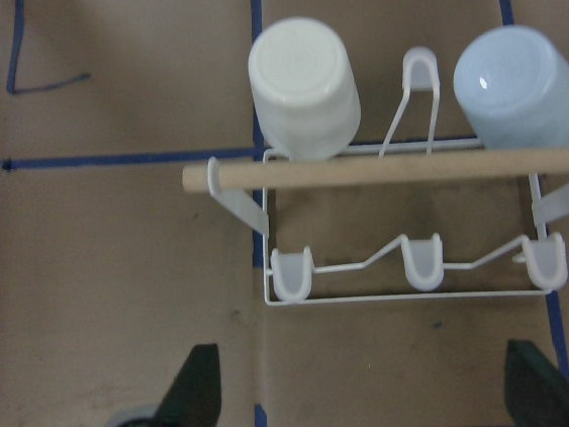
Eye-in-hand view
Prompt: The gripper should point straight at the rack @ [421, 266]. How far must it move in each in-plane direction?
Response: 3.6 centimeters to the right / 0.8 centimeters up

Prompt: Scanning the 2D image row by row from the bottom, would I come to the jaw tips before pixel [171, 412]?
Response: No

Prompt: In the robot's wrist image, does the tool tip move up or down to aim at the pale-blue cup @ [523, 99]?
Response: Up

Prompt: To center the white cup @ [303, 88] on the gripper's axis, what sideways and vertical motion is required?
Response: 2.4 centimeters to the left / 9.9 centimeters up

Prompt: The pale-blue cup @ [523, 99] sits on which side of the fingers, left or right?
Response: Right

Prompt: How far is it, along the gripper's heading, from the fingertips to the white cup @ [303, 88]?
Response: 11.5 centimeters

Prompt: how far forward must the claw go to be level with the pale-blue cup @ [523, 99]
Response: 11.2 centimeters

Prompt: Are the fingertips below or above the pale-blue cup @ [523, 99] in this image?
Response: Below

